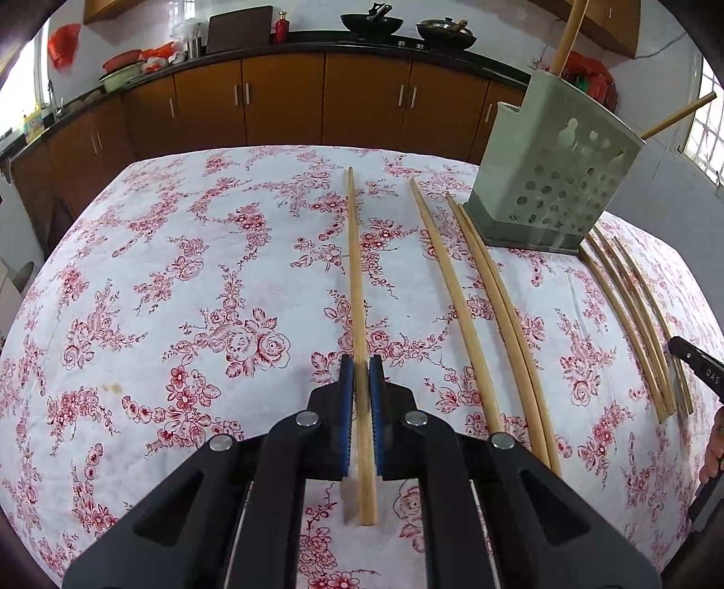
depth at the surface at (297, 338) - 5.4 in
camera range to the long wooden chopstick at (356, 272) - 6.6 in
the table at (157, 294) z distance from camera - 5.6 in
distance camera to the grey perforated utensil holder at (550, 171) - 5.9 in
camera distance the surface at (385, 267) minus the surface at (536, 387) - 2.0 in
